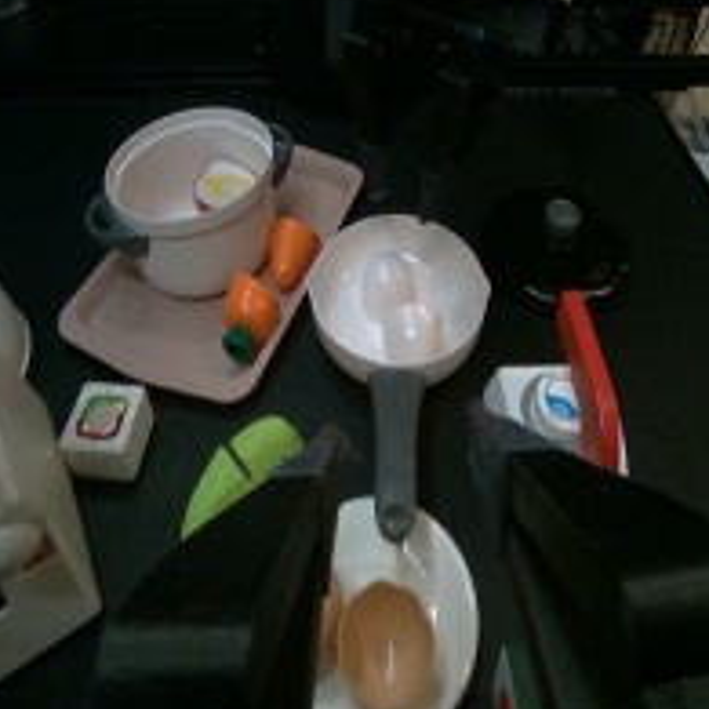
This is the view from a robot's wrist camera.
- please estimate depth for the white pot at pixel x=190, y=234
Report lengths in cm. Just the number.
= 38.8
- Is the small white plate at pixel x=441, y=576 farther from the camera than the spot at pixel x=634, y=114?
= No
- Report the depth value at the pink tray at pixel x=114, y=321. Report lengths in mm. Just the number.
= 423
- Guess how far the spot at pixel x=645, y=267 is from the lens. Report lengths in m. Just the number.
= 0.439
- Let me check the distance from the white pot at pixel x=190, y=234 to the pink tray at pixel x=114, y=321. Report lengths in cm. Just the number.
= 8.4
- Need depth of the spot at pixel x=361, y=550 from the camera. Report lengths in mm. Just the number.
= 309
